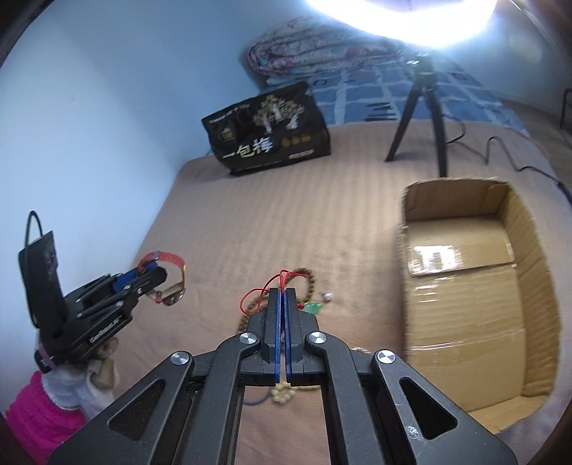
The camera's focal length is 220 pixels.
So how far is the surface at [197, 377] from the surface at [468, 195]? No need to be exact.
Roughly 31 cm
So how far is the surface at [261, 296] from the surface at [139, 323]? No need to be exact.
Roughly 29 cm
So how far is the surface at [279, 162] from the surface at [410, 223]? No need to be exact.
Roughly 28 cm
